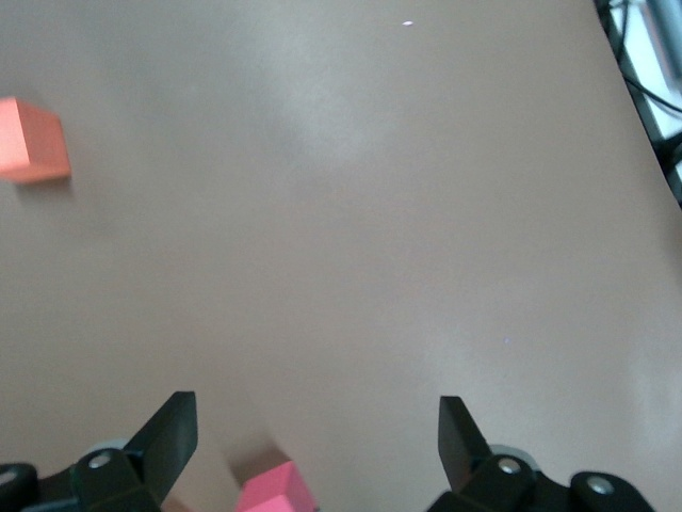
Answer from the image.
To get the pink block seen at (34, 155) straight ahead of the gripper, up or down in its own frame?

The gripper should go up.

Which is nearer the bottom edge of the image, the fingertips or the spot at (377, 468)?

The spot at (377, 468) is closer to the bottom edge than the fingertips.

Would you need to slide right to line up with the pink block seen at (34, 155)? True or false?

false

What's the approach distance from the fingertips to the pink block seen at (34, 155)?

That'd be 0.254 meters.

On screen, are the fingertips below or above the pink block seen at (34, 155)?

In the photo, the fingertips are below the pink block seen at (34, 155).

